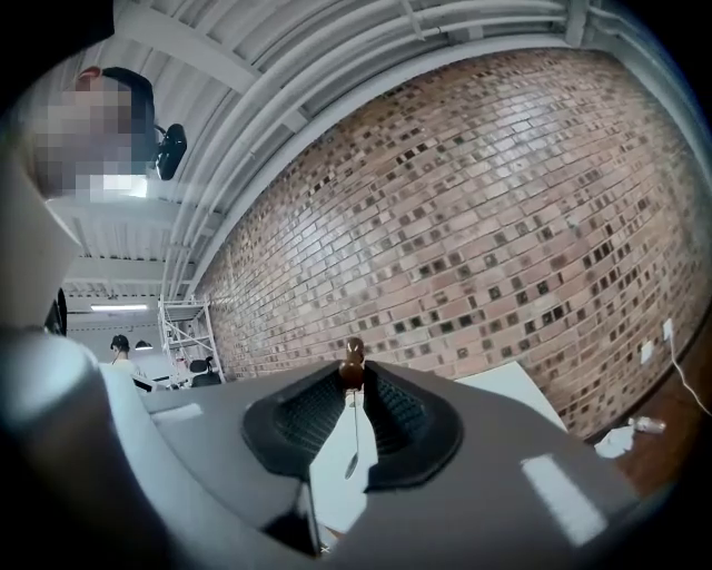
How far into the scene is the point at (x=290, y=365), counting from the camera in centimeters?
102.1 cm.
I want to know how far the brick wall seen at (x=500, y=224) is from the camera. I need it in centimeters.
52.1 cm.
Distance of the point at (x=464, y=253) from the lens in centimeters?
58.9 cm.
Camera-to-point at (x=419, y=268) range in centimeters?
67.0 cm.
Next: depth of the point at (x=284, y=352) minus depth of the point at (x=368, y=186). I need it in centimeters.
26.6 cm.
please estimate depth for the point at (x=206, y=253)
I need it in centimeters.
190.3 cm.
